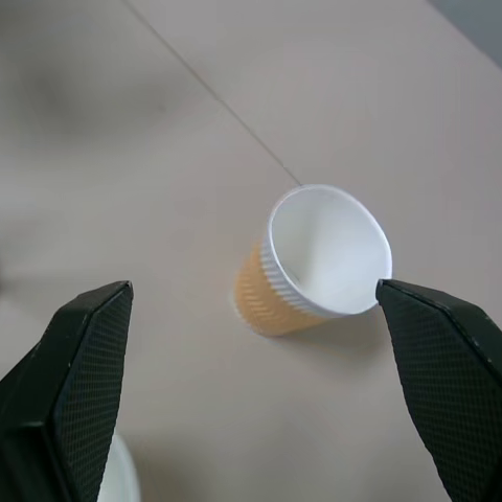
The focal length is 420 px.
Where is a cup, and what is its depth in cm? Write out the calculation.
Location: (319, 260)
Edges: (283, 334), (355, 198)
Apparent span = sqrt((355 - 283)^2 + (334 - 198)^2) = 154 px
Physical span ≈ 9.4 cm
Depth = focal length * physical span / apparent span = 420 * 9.4 / 154 = 25.6 cm
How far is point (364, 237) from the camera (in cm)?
24.9
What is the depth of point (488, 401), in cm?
6.3
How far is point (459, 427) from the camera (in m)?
0.070
